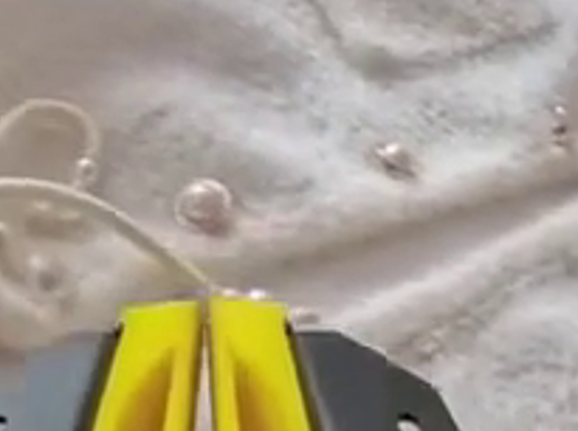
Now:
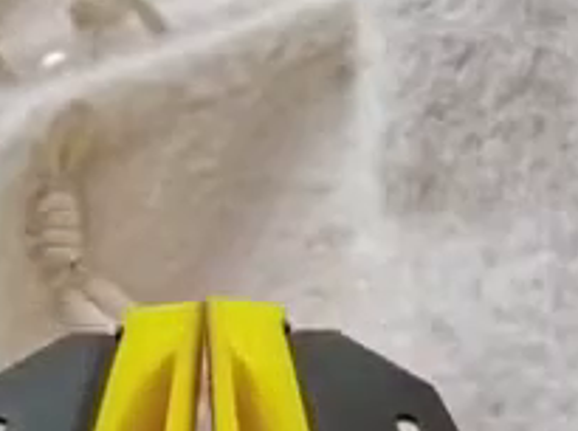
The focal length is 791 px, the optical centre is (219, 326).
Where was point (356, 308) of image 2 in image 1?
out of view
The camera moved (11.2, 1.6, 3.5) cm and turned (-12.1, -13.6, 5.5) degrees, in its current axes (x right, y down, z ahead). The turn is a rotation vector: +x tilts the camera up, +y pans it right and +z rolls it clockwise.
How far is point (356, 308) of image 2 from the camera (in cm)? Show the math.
Match in image 1: out of view, so can't triangulate
Depth by eye ≈ 23.7 cm
